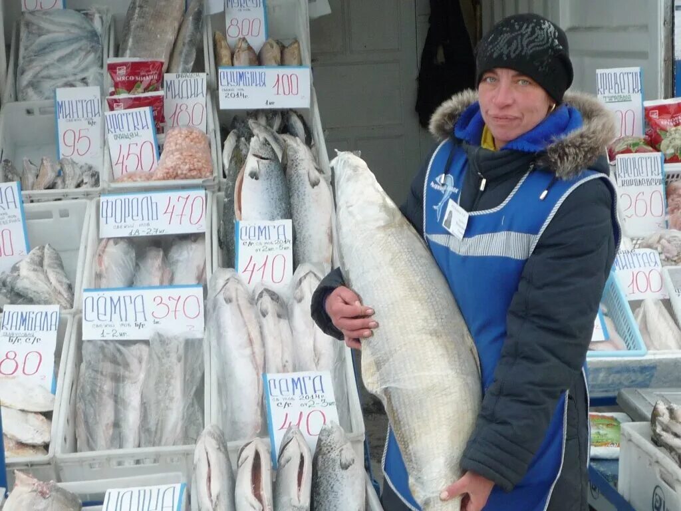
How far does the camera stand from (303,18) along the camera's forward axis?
14.0 ft

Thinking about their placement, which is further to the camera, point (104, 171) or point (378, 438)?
point (378, 438)

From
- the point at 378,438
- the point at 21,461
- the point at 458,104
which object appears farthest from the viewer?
the point at 378,438

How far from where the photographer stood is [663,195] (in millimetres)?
3797

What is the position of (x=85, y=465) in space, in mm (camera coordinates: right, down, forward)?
(-767, 631, 2496)

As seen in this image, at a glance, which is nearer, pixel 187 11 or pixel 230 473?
pixel 230 473

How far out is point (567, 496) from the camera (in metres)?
1.80

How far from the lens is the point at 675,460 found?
7.46 feet

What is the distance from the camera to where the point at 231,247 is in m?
3.19

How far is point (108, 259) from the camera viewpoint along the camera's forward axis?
3150 mm

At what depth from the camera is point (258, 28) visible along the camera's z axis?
419 cm

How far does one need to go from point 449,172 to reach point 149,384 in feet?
4.41

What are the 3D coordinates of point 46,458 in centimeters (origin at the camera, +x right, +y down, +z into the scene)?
(-88, 61, 248)

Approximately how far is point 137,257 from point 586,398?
199 cm

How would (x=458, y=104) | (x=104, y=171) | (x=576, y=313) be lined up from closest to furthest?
(x=576, y=313), (x=458, y=104), (x=104, y=171)

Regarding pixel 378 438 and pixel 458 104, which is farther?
pixel 378 438

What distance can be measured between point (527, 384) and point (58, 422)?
64.3 inches

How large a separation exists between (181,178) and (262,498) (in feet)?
5.88

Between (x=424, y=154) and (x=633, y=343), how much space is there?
360 cm

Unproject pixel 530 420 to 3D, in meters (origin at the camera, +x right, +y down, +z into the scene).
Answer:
(0.36, 0.31, 1.59)

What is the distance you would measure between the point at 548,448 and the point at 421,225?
0.58m

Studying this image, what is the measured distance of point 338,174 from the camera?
2.00 meters

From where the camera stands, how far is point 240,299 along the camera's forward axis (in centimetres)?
281
